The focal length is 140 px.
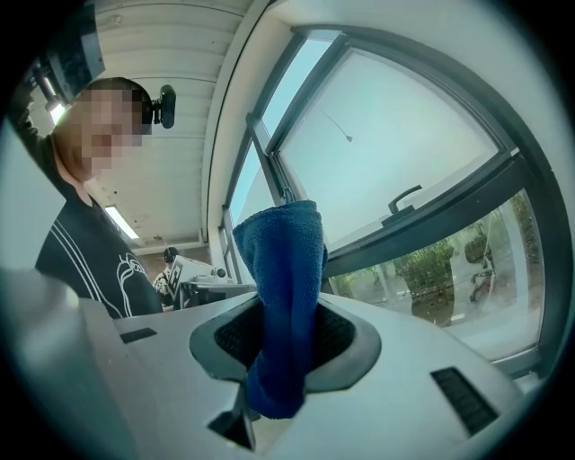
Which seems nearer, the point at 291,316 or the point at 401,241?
the point at 291,316

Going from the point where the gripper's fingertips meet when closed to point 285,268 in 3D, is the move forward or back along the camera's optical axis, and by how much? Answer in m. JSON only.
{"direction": "back", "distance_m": 0.027}

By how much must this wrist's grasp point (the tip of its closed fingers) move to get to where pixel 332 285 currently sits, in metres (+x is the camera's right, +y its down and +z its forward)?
(0.253, 0.261, 0.571)

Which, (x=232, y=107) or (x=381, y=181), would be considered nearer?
(x=381, y=181)

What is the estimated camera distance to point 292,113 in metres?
0.639

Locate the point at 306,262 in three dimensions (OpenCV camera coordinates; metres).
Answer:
(0.012, 0.021, 0.078)

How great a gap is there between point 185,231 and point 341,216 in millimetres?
3983

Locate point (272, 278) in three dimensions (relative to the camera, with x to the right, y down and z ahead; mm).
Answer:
(-9, 31, 80)

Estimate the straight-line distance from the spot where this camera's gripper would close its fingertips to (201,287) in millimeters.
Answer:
121

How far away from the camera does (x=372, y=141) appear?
0.401m

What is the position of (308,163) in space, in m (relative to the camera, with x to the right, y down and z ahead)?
(0.114, -0.338, 0.682)

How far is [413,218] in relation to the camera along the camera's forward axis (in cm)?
30.6

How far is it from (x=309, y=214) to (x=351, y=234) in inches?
20.58

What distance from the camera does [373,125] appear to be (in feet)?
1.248

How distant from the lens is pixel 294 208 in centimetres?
8.8

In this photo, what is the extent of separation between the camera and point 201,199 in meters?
2.198

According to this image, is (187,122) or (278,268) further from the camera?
(187,122)

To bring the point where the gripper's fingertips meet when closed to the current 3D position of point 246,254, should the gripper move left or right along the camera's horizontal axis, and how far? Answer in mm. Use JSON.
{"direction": "left", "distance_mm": 22}

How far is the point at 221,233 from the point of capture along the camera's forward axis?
307.3 centimetres

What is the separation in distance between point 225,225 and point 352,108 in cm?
238.6

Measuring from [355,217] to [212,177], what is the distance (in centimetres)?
193.7

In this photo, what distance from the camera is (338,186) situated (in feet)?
1.848

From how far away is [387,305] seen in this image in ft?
1.565

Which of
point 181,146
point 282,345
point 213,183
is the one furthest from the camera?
point 213,183

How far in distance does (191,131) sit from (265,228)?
80.71 inches

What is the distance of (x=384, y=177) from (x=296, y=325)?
519 millimetres

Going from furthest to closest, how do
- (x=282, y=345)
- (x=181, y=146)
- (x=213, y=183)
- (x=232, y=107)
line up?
(x=213, y=183) → (x=181, y=146) → (x=232, y=107) → (x=282, y=345)
